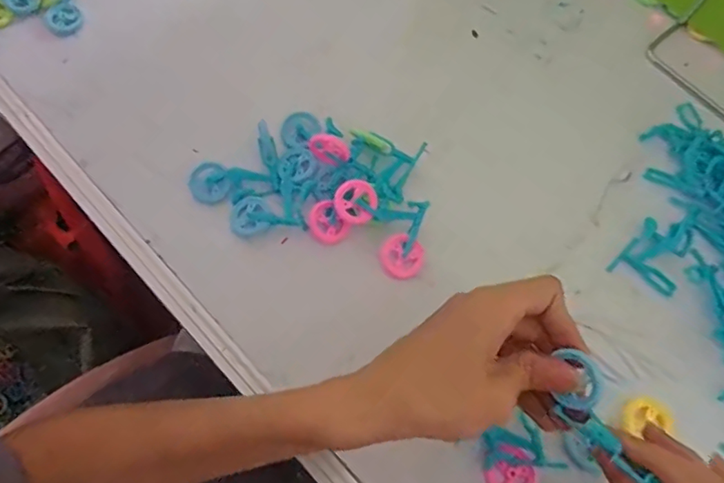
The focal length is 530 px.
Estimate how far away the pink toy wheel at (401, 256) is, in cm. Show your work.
Endpoints: (401, 233), (401, 280)
Real size ≈ 3.2 cm
Size in pixels = 280 − 233 = 47 px
Depth = focal length × real size / size in pixels = 530 × 3.2 / 47 = 36.1 cm
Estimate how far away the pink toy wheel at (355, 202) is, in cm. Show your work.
Endpoints: (355, 178), (355, 225)
Real size ≈ 3.2 cm
Size in pixels = 225 − 178 = 47 px
Depth = focal length × real size / size in pixels = 530 × 3.2 / 47 = 36.1 cm
